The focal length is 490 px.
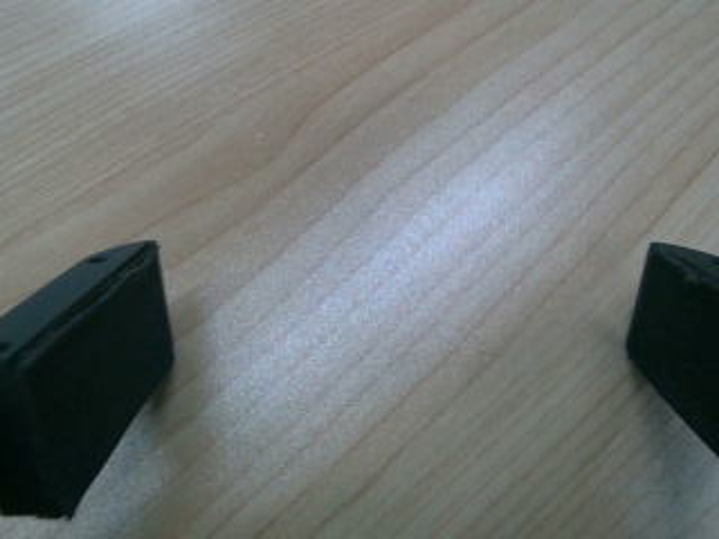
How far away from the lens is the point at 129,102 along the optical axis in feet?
0.40

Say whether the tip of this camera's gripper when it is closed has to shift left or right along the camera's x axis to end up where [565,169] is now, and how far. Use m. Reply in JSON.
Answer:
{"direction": "right", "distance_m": 0.037}

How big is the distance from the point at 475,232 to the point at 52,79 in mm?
114

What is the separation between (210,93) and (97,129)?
0.03m

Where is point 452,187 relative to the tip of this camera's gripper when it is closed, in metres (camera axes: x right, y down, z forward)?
(0.010, -0.021, 0.001)

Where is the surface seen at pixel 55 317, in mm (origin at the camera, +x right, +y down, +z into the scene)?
(-39, 6, 63)

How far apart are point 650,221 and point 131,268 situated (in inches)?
4.23

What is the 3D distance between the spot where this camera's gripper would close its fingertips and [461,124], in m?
0.04

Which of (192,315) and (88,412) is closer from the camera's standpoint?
(88,412)

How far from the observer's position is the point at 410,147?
0.12 metres

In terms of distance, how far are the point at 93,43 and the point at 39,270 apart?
66mm

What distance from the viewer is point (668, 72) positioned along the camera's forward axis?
0.13 metres

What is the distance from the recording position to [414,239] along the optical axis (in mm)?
107

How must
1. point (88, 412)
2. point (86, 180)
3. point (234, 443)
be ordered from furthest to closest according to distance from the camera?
point (86, 180)
point (234, 443)
point (88, 412)

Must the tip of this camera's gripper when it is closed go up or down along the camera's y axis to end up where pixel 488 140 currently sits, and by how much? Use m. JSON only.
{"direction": "up", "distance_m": 0.033}

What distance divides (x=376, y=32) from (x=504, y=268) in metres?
0.07

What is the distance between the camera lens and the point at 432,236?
4.24 inches

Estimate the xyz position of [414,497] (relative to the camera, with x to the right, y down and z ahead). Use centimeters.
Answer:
(1.0, 4.1, 8.7)

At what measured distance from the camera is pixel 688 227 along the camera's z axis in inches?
4.26

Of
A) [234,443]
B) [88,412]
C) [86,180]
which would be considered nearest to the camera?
[88,412]

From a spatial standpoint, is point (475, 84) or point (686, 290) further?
point (475, 84)

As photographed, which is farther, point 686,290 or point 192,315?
point 192,315

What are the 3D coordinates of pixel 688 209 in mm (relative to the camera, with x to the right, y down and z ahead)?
(76, -14, 110)

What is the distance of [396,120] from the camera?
12.0 cm

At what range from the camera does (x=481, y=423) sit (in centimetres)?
9.2

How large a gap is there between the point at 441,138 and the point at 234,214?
0.172ft

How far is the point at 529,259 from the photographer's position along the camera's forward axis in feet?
0.35
